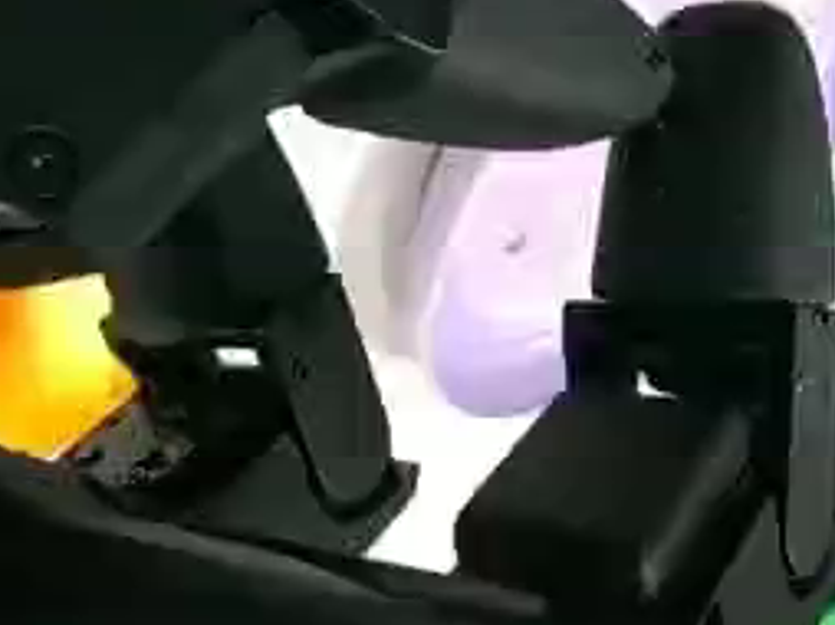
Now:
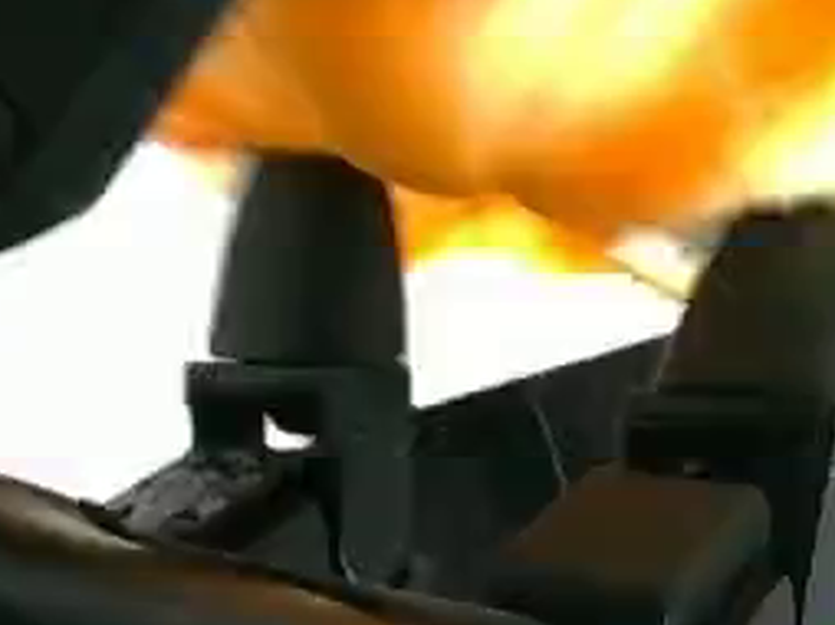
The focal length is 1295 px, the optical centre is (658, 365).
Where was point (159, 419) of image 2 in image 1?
hidden
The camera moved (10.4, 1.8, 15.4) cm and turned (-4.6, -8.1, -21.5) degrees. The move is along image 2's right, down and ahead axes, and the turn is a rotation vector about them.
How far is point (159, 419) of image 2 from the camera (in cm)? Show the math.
Match in image 1: hidden, so can't triangulate
Depth by eye ≈ 38.8 cm
